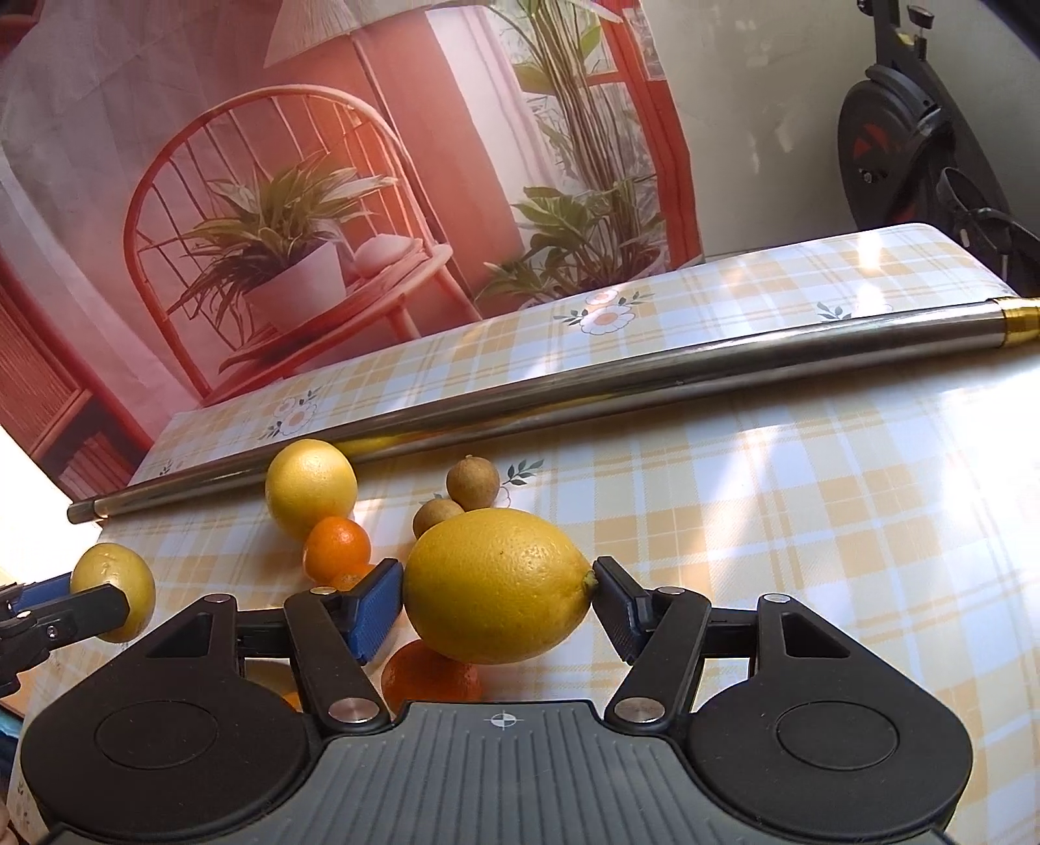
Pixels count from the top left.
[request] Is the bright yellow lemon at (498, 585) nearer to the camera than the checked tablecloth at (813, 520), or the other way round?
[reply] bright yellow lemon
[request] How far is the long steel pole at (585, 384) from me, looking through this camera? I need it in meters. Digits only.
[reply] 0.244
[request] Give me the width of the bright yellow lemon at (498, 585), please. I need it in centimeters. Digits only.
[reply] 5.1
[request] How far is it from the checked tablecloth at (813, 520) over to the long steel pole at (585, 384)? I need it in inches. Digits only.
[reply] 5.1
